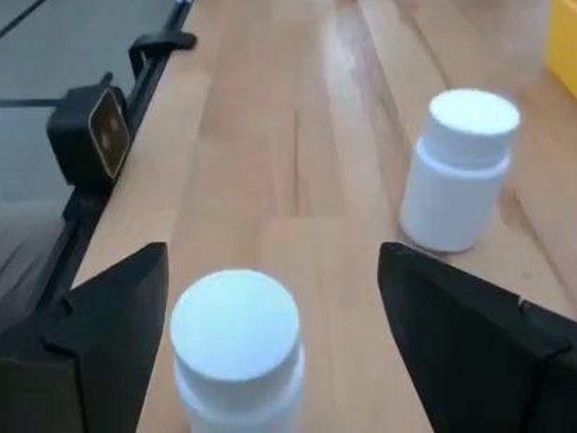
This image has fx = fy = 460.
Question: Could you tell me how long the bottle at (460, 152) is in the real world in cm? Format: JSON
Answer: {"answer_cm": 7.7}

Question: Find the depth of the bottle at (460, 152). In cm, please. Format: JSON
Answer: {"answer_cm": 19.1}

